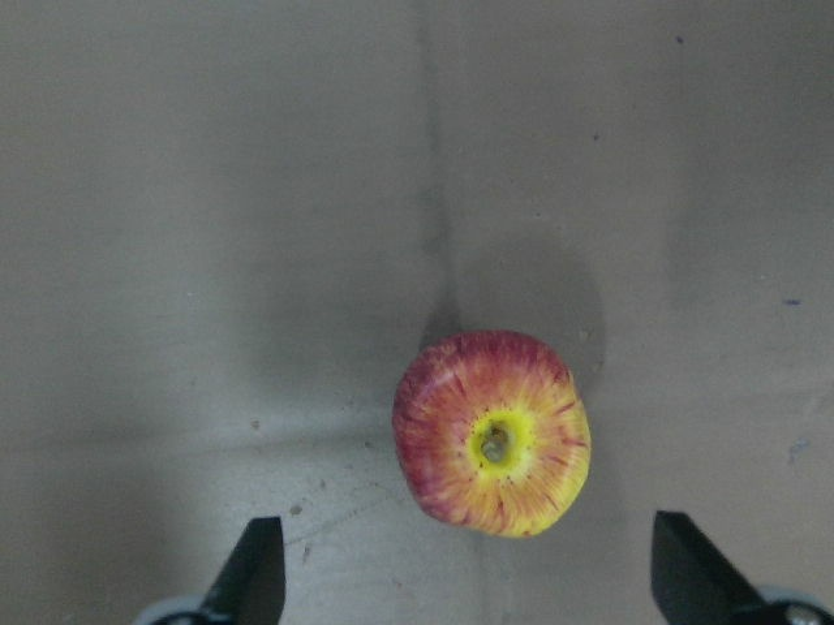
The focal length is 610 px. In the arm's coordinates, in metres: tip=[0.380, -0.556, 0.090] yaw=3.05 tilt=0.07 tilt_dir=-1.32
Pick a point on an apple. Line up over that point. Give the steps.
Apple: pixel (490, 422)
Where the gripper would land: (461, 499)
Error right in the image ≈ 0.009 m
Error up in the image ≈ 0.023 m
Image right, in the arm's axes = (cos(yaw), sin(yaw)) = (cos(3.05), sin(3.05)) = (-0.996, 0.091)
Image up, in the arm's axes = (-sin(yaw), cos(yaw)) = (-0.091, -0.996)
Move = error right * image right + error up * image up = 0.009 * (-0.996, 0.091) + 0.023 * (-0.091, -0.996) = (-0.011, -0.022) m
Goal = tip + move = (0.380, -0.556) + (-0.011, -0.022) = (0.369, -0.578) m
Distance to move = sqrt((-0.011)^2 + (-0.022)^2) = 0.025 m
Lined up already (within 0.02 m)? 0.025 >= 0.02, so no
